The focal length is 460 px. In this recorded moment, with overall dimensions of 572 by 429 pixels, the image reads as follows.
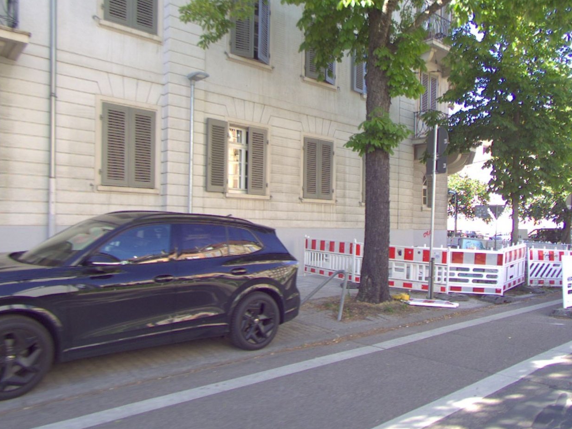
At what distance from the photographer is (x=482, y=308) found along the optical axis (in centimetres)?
917

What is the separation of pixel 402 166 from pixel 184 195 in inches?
332

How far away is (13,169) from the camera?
28.2ft

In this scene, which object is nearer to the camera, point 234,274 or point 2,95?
point 234,274

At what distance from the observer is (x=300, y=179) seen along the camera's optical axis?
12941 millimetres

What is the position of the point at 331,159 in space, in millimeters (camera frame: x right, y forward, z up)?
(1350, 13703, 1563)

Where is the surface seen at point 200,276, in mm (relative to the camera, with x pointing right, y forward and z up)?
(-950, 5154, -670)

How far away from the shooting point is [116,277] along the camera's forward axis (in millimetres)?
4583

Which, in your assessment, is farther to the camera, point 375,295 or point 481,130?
point 481,130

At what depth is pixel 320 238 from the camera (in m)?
13.4

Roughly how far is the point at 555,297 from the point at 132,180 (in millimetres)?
9901

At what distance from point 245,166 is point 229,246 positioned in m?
6.17

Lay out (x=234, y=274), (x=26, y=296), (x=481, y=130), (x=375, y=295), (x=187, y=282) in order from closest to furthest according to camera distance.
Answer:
(x=26, y=296) → (x=187, y=282) → (x=234, y=274) → (x=375, y=295) → (x=481, y=130)

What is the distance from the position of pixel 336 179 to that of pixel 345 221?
1.28 m

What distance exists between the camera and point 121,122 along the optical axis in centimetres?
985

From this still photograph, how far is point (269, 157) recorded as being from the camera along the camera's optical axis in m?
12.2

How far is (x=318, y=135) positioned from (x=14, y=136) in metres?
7.72

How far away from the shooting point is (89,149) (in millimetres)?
9472

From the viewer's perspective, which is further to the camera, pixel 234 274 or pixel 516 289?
pixel 516 289

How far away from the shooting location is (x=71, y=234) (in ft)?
18.7

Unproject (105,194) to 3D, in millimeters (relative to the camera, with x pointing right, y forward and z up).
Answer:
(-3780, 9679, 405)

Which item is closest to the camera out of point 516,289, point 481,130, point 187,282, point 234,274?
point 187,282

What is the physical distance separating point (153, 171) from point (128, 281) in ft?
19.9
